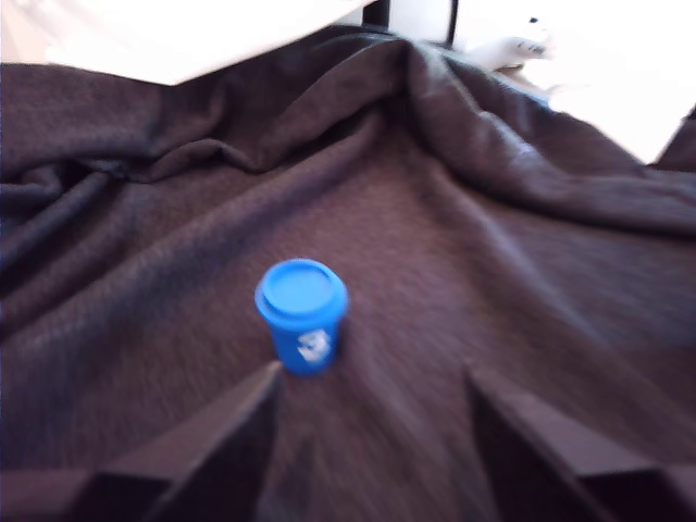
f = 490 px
Can you tell how far the point at (517, 484) is from the camera in meters?
Answer: 0.098 m
Does the point at (204, 451) appear deeper in the image than the point at (116, 495)?
Answer: yes
Is it the point at (634, 502) or the point at (210, 484) that's closer to the camera?
Answer: the point at (634, 502)
